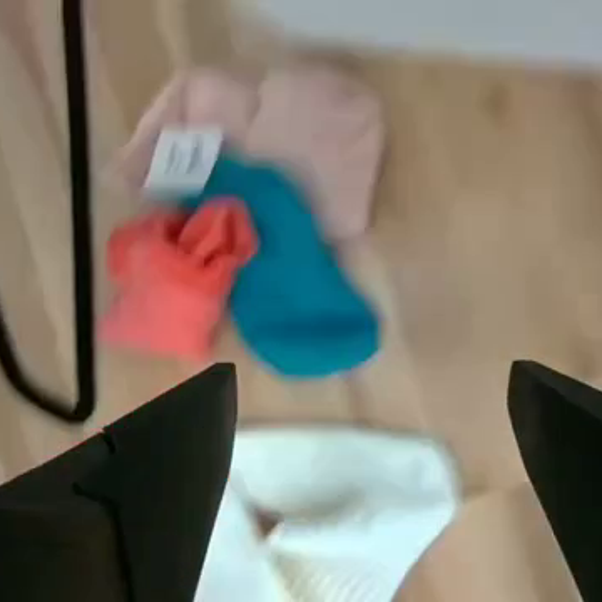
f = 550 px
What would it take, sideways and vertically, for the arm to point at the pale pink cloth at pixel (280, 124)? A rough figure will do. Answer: To face the pale pink cloth at pixel (280, 124) head-on, the hand should translate 4 cm to the left and 4 cm up.
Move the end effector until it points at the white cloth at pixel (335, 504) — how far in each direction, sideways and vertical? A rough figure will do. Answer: For a straight-on approach to the white cloth at pixel (335, 504), shift the end effector 1 cm to the left and 16 cm down.
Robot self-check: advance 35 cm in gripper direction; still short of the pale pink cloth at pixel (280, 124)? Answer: no
